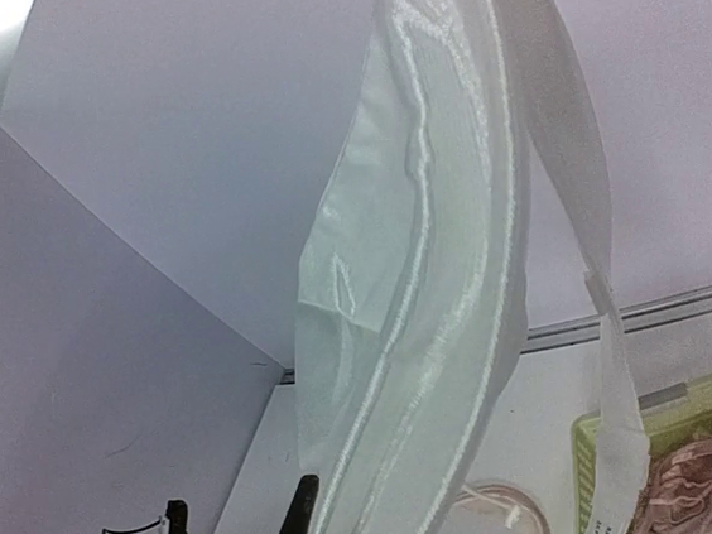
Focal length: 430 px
### What's the depth to the point at (124, 3), in centimeters?
43.3

### Please report the distance between the lens and the point at (679, 220). Answer in centimeters.
44.5

### Is the point at (567, 421) in excess of 40 cm from the lens?
yes

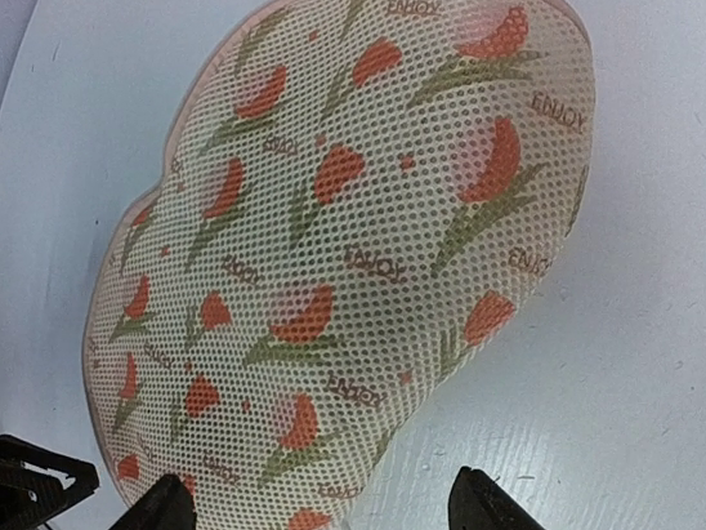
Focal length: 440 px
### What's the depth to the point at (304, 165), in centimeters?
16.2

### Please report the distance between the lens and the point at (209, 471). Answer in centimeters.
18.0

### Is the point at (237, 132) in excess of 10 cm from the lens?
yes

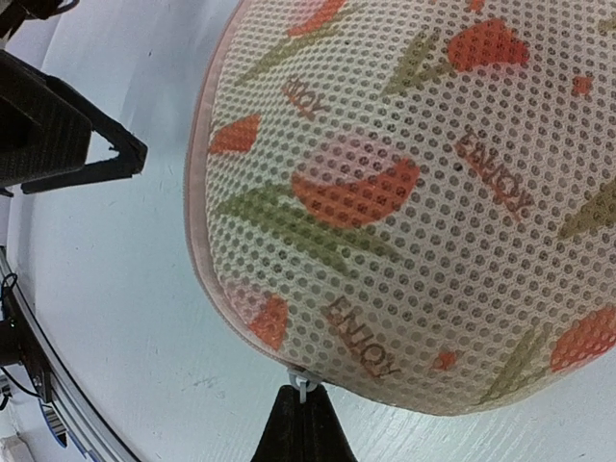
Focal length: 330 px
### What's the depth to the point at (556, 126), in centimeters?
5.8

### Please report the distance between the lens and the point at (257, 115). Answer in centimeters.
9.2

### Is the point at (336, 291) in excess of 12 cm from the lens?
no

